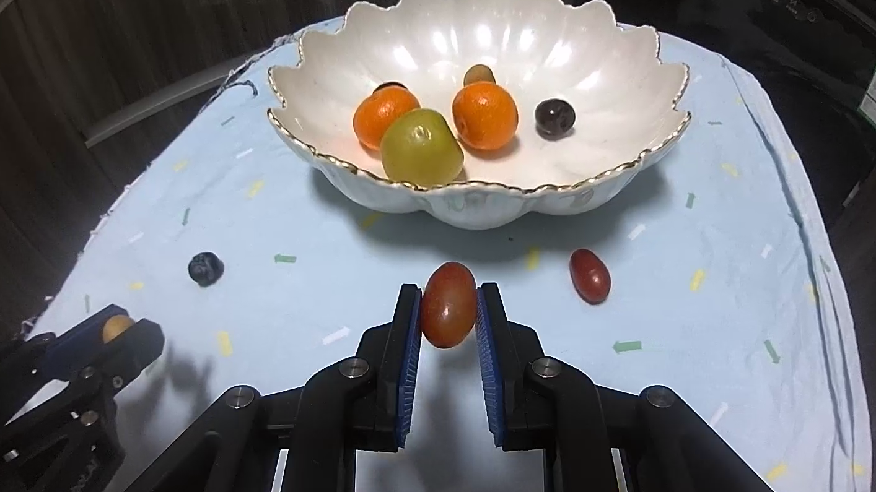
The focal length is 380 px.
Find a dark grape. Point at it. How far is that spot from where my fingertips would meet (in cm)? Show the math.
Where the fingertips would meet: at (450, 296), depth ≈ 12.9 cm
Dark grape: at (554, 118), depth ≈ 24.7 cm
Forward = object depth - fingertip depth = 24.7 - 12.9 = 11.8 cm
Right of the fingertips ≈ 7.2 cm
Down from the fingertips ≈ -8.6 cm
Distance = √(forward² + right² + down²) = √(11.8² + 7.2² + (-8.6)²) = 16.3 cm
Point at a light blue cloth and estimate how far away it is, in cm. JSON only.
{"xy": [720, 260], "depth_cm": 18.1}
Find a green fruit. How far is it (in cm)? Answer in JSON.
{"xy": [421, 145], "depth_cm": 20.2}
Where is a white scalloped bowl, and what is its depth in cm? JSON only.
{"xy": [567, 38], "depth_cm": 30.9}
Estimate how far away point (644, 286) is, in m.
0.180
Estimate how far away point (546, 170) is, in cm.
23.7
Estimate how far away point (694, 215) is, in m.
0.206
